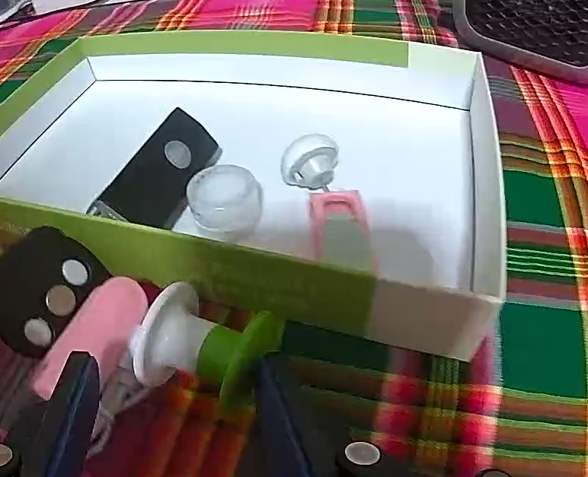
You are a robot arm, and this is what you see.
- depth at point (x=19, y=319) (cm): 13.8
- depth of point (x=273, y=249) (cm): 18.0
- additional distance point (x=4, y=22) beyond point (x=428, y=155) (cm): 22.6
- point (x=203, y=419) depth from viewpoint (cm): 13.6
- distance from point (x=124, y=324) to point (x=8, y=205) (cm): 7.1
